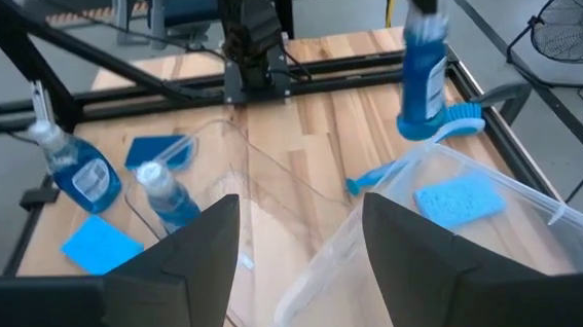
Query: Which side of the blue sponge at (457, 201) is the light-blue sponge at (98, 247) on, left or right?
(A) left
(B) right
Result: (A)
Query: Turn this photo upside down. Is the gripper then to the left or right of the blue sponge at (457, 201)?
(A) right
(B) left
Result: (A)
